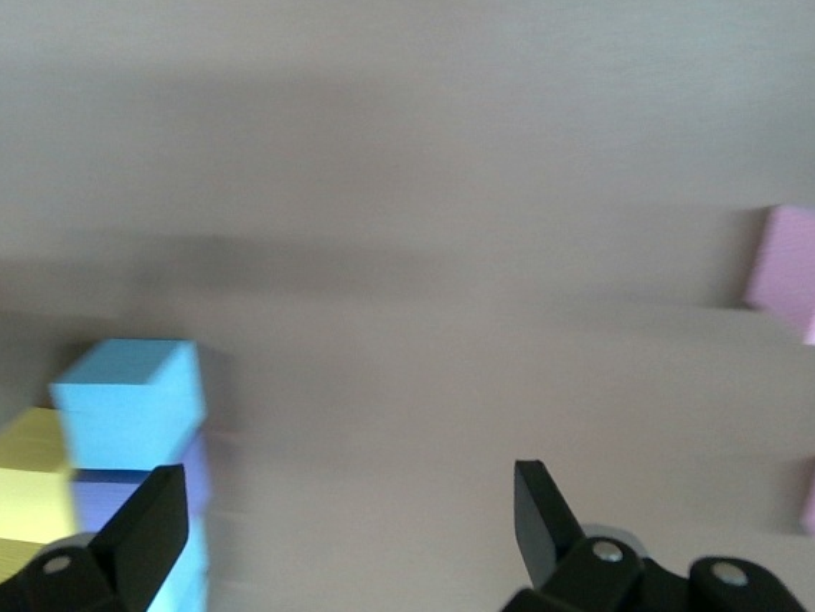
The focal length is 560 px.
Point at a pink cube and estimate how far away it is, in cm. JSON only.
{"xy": [797, 280], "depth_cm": 30.4}
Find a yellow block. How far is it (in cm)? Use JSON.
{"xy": [16, 479], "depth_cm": 34.7}
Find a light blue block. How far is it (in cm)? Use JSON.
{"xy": [188, 575], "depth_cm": 41.0}
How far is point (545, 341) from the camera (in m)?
0.358
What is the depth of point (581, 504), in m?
0.400
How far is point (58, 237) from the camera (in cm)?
35.5
